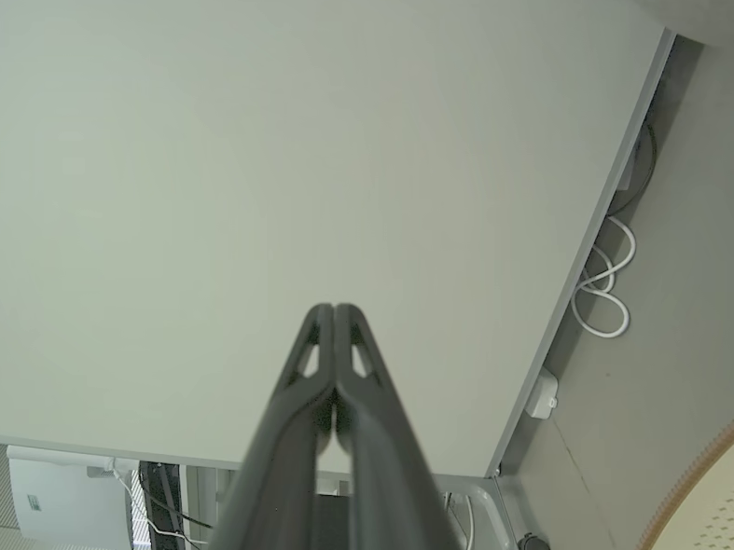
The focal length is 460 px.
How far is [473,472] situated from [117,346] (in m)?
0.79

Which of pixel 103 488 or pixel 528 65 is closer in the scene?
pixel 528 65

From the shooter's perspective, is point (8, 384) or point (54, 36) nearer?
point (54, 36)

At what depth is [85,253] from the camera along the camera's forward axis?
2.375 feet

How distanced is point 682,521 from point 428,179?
20.48 inches

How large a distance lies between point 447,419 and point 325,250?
0.45 m

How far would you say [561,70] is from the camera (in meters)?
0.66

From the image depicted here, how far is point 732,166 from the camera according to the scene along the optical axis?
0.61 meters

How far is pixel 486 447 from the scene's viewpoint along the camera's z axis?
0.98 meters

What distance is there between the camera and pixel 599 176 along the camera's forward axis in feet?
2.40

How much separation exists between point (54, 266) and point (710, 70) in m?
1.04

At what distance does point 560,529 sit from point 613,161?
2.191ft

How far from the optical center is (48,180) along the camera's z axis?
66.7 cm

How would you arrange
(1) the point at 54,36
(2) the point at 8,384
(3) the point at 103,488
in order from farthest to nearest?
(3) the point at 103,488 > (2) the point at 8,384 > (1) the point at 54,36

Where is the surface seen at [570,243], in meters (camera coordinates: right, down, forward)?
(0.336, -0.052, 0.779)

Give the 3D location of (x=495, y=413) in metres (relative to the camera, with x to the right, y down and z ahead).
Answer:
(0.262, 0.284, 0.939)

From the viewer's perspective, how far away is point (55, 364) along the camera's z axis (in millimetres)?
813

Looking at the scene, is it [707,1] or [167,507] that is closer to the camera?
[707,1]

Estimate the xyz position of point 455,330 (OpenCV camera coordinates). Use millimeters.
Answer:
(160, 101, 841)

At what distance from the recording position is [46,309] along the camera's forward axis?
0.76 m

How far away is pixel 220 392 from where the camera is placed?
0.87 m

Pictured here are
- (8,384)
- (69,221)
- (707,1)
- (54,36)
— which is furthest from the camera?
(8,384)

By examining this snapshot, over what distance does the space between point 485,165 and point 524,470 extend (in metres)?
0.70
